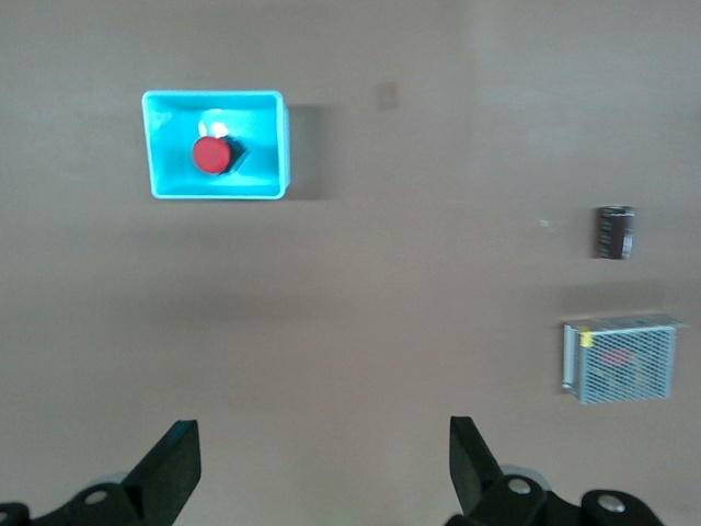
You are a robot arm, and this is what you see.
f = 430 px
Could you estimate how far the bin at <219, 193> is from the camera, in m? Return JSON.
Answer: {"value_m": 0.477}
Using depth, how far is the point at <253, 140> from the bin at <219, 193>, in m? Return JSON.
Answer: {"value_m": 0.082}
Report the depth value at the point at <490, 133>. Report lengths in m. Return JSON.
Answer: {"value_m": 0.496}
What depth does the camera see the point at <175, 88> at, in m? Return JSON.
Answer: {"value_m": 0.496}
Checking: how far is the point at <253, 140> from my camera right now, in m? Return JSON.
Answer: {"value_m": 0.508}
Find the depth of the point at <50, 393>. Report lengths in m. Return JSON.
Answer: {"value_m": 0.604}
